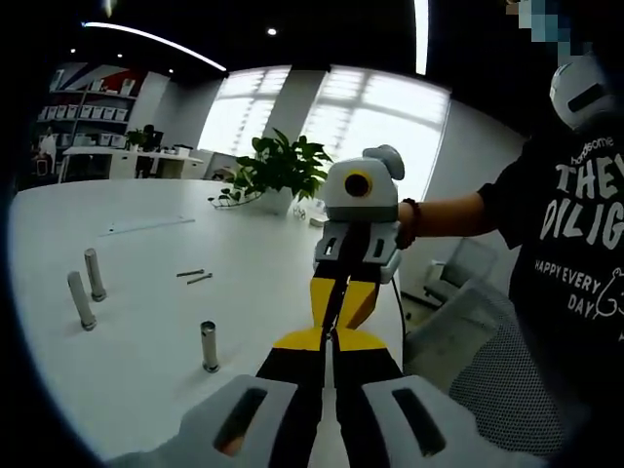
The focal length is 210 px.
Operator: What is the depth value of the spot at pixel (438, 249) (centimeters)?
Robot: I'd say 209.2 centimeters.
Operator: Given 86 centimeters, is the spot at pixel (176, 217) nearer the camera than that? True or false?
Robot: true
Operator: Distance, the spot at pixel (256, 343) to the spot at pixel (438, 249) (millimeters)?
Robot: Just about 2323 millimeters.
